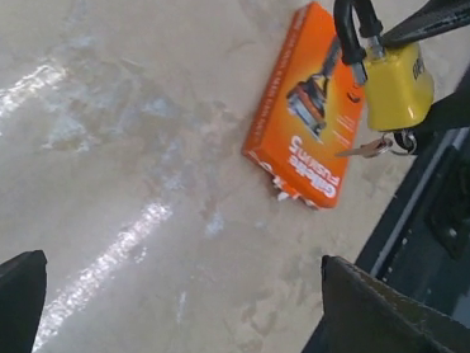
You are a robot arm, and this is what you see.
With respect to the gripper tips, the lateral displacement of the yellow padlock at column 397, row 84 is ninety-eight millimetres right.
The along-axis distance from the fingertips to the yellow padlock at column 397, row 84 works out to one hundred seven millimetres.
